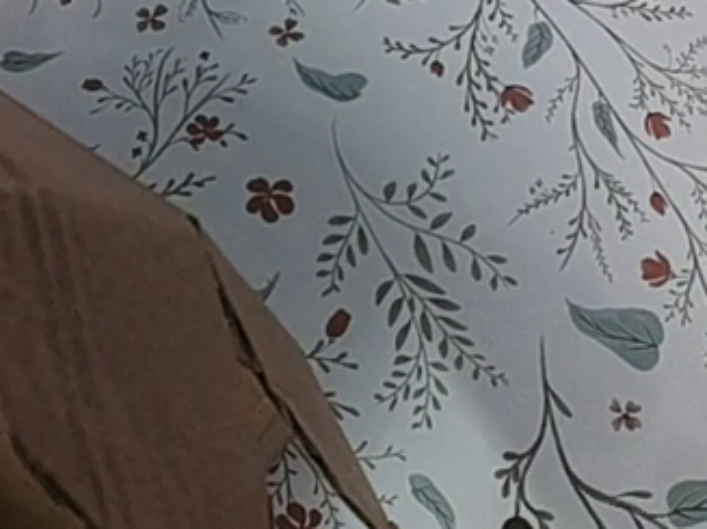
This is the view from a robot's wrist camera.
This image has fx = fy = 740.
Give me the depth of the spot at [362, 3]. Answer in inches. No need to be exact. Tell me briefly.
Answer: 11 inches or so.
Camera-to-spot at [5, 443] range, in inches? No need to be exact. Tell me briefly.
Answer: Depth: 8 inches.
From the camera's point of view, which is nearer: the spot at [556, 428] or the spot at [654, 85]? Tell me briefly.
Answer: Going with the spot at [556, 428].
